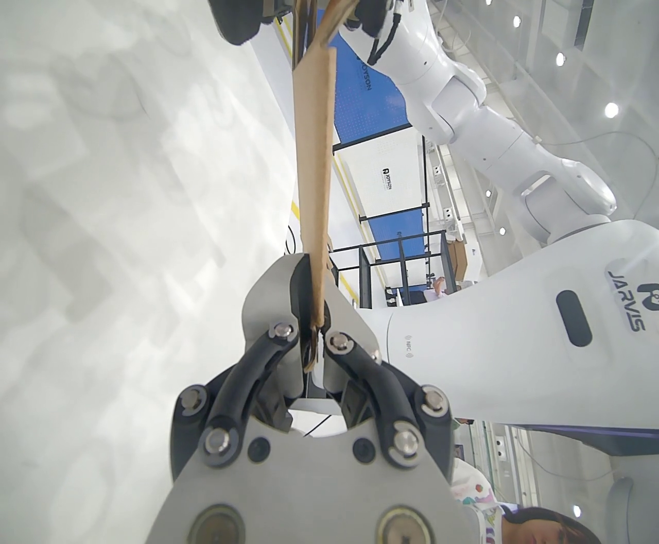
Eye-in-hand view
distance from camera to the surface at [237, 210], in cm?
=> 36 cm
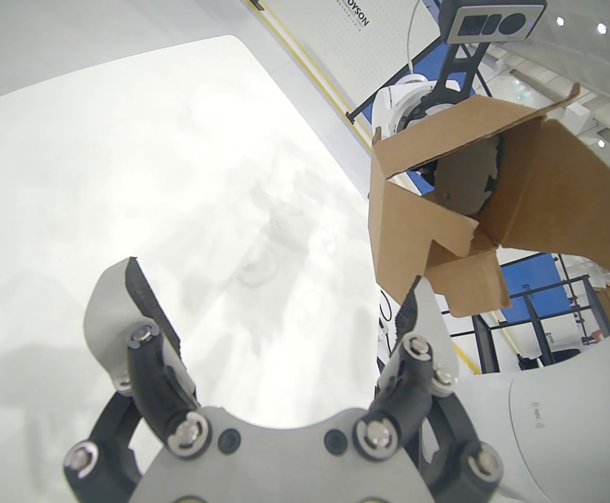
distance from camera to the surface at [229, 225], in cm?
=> 32 cm
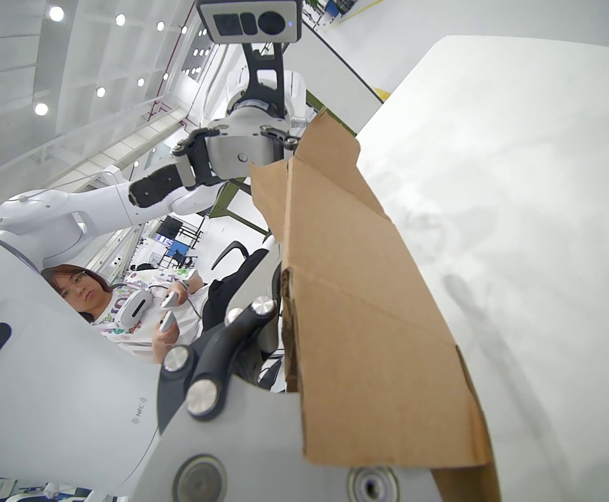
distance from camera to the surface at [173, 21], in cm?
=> 532 cm
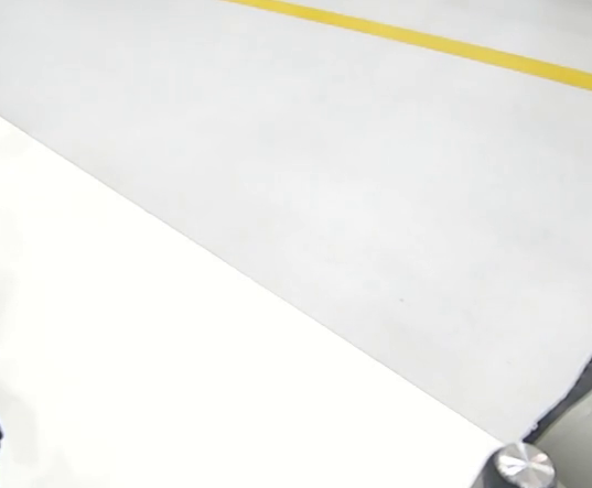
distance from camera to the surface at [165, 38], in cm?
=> 209 cm
